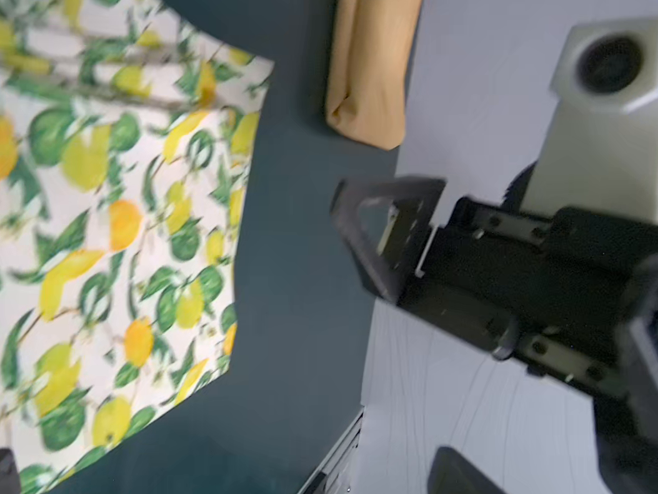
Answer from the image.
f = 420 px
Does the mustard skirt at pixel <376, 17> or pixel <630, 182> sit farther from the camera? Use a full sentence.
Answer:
Measured from the camera, the farther of the mustard skirt at pixel <376, 17> and pixel <630, 182> is the mustard skirt at pixel <376, 17>.
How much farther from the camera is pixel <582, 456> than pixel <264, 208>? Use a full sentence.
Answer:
How much farther pixel <582, 456> is than pixel <264, 208> from the camera: 39.3 centimetres.
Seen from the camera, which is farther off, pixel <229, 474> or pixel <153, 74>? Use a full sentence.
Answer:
Seen from the camera, of pixel <229, 474> and pixel <153, 74> the further one is pixel <229, 474>.
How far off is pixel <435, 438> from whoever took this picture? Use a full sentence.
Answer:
Relative to the camera, pixel <435, 438> sits at a depth of 76.5 centimetres.
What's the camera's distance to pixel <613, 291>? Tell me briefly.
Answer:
Measured from the camera, pixel <613, 291> is 19.8 centimetres away.
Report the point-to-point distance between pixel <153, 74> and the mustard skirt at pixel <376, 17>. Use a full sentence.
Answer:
Pixel <153, 74> and the mustard skirt at pixel <376, 17> are 27.1 centimetres apart.
